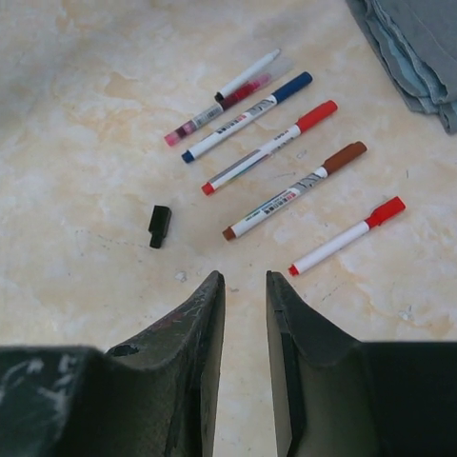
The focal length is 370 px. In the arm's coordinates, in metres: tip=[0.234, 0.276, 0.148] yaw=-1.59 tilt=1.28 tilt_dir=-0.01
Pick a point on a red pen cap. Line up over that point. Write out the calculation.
Red pen cap: at (328, 107)
Where the gripper would land: (254, 333)
Gap right in the image ≈ 0.066 m
Gap up in the image ≈ 0.191 m
Image right, in the arm's axes = (cos(yaw), sin(yaw)) = (cos(-1.59), sin(-1.59)) = (-0.019, -1.000)
Image up, in the arm's axes = (-sin(yaw), cos(yaw)) = (1.000, -0.019)
Move = gap right × image right + gap up × image up = 0.066 × (-0.019, -1.000) + 0.191 × (1.000, -0.019) = (0.190, -0.070) m
New position = tip + move = (0.234, 0.276) + (0.190, -0.070) = (0.424, 0.206) m
Distance to move = √(0.190² + (-0.070)²) = 0.202 m
Lined up before the move (within 0.02 m)? 0.202 ≥ 0.02, so no
